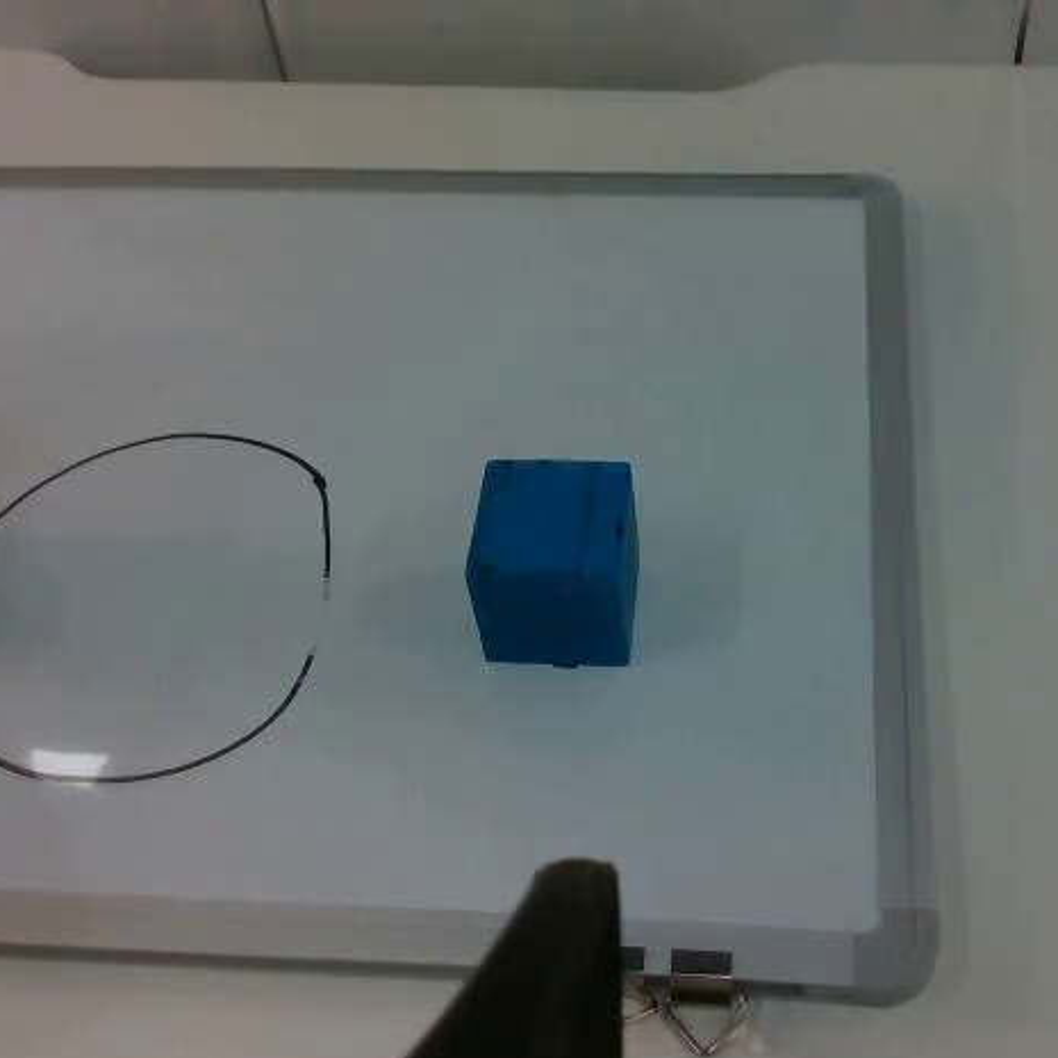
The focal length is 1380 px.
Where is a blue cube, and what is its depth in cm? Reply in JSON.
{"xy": [551, 563], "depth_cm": 43.0}
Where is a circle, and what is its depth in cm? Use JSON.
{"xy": [135, 606], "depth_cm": 49.6}
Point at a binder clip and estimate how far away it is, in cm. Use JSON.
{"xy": [695, 1009], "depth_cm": 39.8}
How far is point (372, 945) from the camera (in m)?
0.41
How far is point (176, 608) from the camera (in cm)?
49.4
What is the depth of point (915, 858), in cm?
41.9
